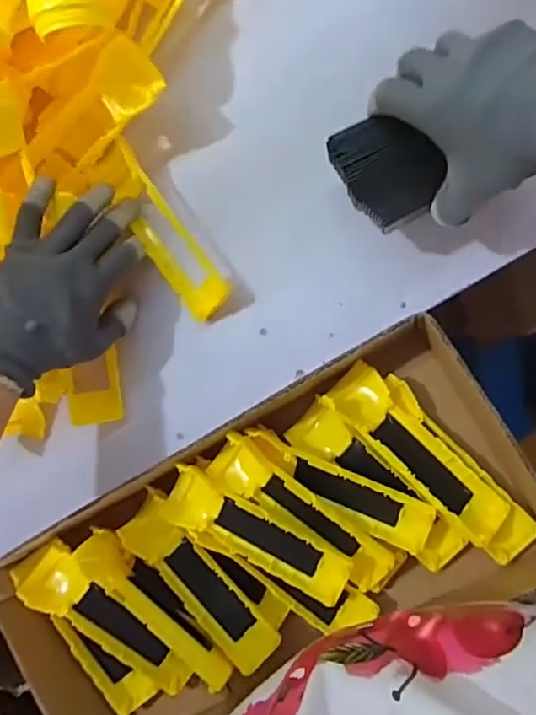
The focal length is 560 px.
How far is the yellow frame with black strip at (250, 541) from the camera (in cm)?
45.6
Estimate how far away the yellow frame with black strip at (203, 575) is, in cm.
47.6
